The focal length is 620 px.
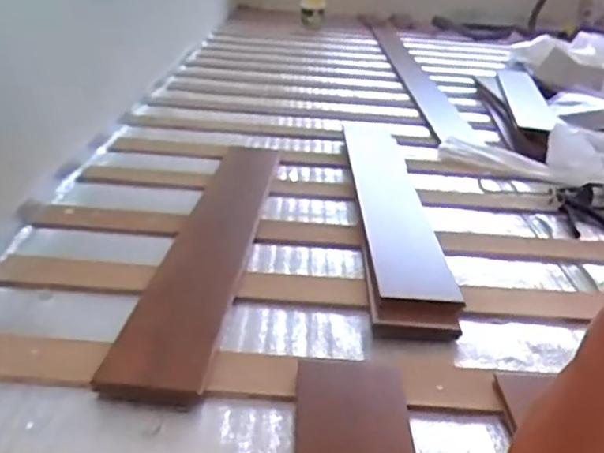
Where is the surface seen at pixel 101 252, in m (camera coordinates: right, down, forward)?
(-0.365, 0.047, 1.132)

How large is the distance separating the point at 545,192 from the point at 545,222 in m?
0.103

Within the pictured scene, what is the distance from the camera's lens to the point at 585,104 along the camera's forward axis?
2169mm

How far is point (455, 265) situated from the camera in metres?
1.108

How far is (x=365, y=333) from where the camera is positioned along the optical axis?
0.900 meters

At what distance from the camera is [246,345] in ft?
2.811

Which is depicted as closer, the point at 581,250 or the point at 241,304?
the point at 241,304

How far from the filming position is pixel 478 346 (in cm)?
88.1

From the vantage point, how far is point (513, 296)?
3.313ft

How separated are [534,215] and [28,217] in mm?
1043

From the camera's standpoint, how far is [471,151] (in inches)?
67.30

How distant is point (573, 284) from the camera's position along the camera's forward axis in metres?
1.122

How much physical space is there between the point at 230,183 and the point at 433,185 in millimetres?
502

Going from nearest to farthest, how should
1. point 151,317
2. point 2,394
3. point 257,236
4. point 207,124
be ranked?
point 2,394, point 151,317, point 257,236, point 207,124

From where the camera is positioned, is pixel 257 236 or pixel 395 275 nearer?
pixel 257 236

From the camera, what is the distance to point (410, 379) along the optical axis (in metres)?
0.792

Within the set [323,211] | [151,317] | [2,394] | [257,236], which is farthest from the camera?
[323,211]

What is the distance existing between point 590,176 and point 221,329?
1012mm

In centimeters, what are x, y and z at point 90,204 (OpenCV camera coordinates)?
(-43.2, -4.6, 126.7)

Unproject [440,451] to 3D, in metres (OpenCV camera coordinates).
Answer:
(0.155, 0.250, 0.692)

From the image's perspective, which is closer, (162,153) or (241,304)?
(241,304)

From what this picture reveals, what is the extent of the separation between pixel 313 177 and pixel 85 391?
0.870m

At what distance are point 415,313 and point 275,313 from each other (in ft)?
0.670
